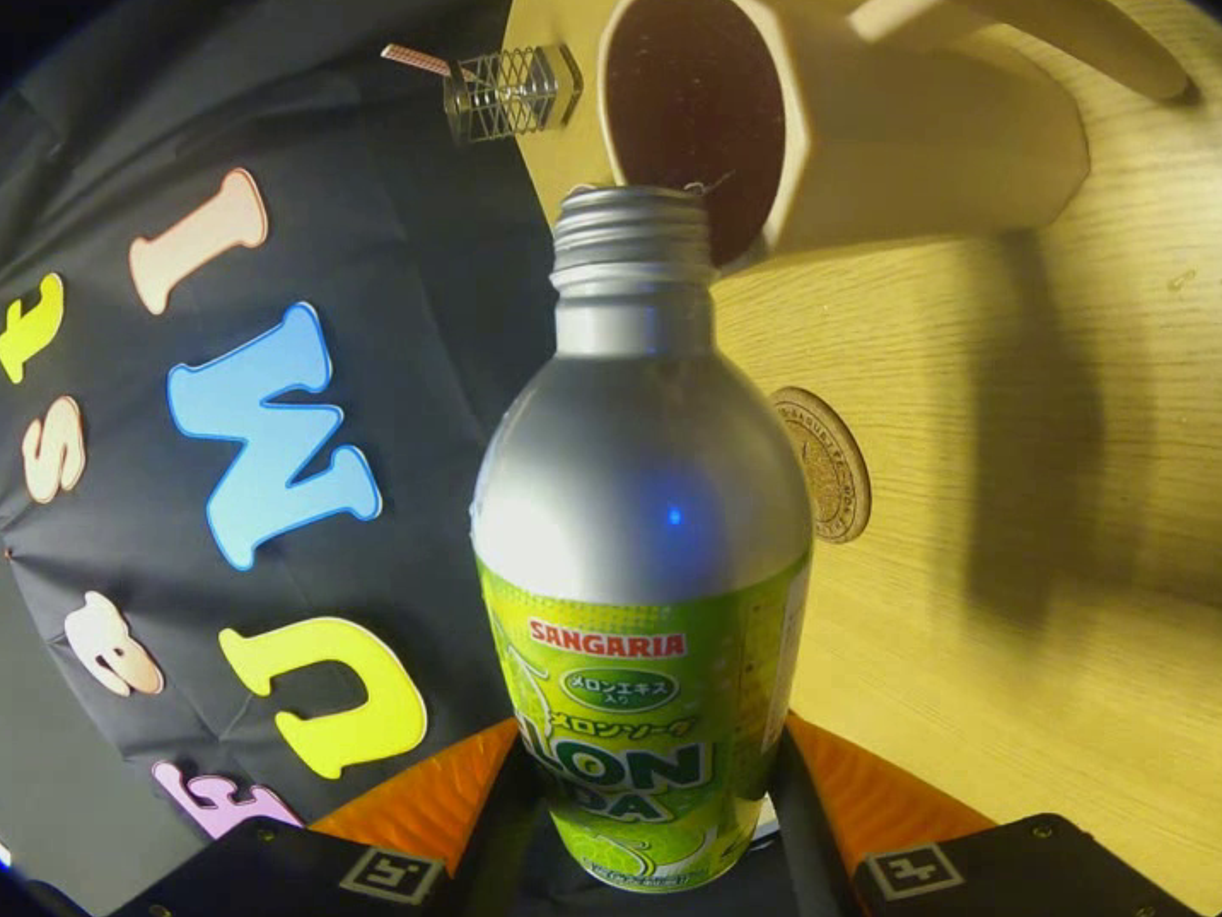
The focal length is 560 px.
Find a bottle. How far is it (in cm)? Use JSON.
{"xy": [640, 552], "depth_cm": 8.1}
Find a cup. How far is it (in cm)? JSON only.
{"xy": [847, 125], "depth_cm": 6.8}
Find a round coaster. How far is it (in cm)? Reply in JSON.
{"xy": [830, 463], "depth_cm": 29.7}
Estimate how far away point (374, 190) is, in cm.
61.1
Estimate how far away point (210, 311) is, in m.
0.581
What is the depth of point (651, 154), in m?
0.130
